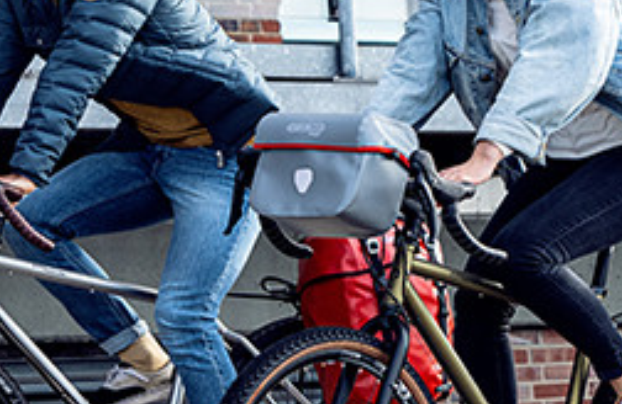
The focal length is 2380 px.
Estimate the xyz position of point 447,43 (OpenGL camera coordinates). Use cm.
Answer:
(31, 36, -539)

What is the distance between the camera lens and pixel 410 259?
4.98 metres

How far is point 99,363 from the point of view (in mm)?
9023

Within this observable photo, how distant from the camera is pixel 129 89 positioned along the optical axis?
5.93m

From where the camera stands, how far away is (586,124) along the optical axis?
17.8ft

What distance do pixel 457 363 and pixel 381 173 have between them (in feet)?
1.96

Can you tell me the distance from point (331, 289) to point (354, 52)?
2.92m

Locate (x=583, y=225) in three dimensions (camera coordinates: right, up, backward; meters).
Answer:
(0.60, -0.05, -5.25)

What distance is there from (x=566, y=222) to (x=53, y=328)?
3763mm

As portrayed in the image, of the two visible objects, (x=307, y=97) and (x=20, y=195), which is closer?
(x=20, y=195)

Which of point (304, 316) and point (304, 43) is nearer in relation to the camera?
point (304, 316)

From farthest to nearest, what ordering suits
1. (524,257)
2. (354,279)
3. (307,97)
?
1. (307,97)
2. (354,279)
3. (524,257)

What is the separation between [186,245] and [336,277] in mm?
432

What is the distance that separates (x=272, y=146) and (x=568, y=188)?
0.83 m

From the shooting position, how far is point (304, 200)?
471 centimetres

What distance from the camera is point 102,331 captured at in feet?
19.8

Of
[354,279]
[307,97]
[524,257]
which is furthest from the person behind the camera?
[307,97]

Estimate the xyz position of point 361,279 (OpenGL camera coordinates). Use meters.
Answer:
(0.13, -0.20, -6.08)

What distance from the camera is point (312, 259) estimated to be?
6.10 meters

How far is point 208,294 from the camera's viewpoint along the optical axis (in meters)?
5.83

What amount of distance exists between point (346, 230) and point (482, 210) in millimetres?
4948

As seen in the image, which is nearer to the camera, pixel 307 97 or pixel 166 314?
pixel 166 314

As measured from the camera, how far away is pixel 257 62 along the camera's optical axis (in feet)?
28.6
